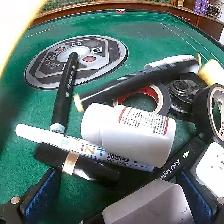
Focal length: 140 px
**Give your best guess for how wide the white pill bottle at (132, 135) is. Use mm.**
approximately 33mm

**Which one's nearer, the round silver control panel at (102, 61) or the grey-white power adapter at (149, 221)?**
the grey-white power adapter

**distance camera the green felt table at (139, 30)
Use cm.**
approximately 28.9cm

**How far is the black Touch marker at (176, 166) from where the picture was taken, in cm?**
approximately 10.1cm

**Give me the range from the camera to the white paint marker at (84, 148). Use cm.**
approximately 10.6cm

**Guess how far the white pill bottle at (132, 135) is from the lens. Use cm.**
approximately 8.4cm

